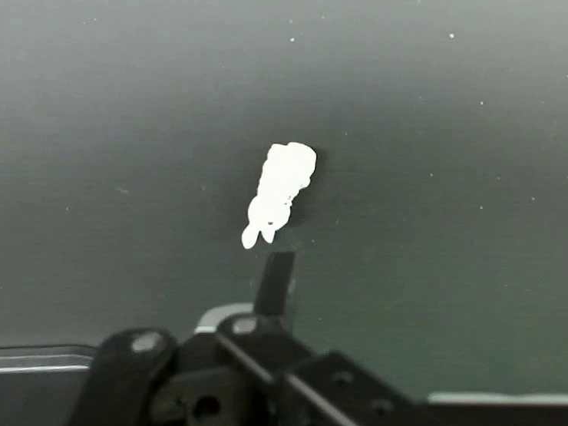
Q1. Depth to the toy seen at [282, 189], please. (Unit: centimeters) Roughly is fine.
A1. It's roughly 48 cm from the lens.

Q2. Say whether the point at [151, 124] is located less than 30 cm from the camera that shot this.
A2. No

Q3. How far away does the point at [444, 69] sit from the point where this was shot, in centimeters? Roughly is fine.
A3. 43 cm from the camera.

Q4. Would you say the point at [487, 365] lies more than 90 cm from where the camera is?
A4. No

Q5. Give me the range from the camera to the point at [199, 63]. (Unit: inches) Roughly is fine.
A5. Looks like 17 in.

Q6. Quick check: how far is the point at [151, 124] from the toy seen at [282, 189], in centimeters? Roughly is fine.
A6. About 12 cm.

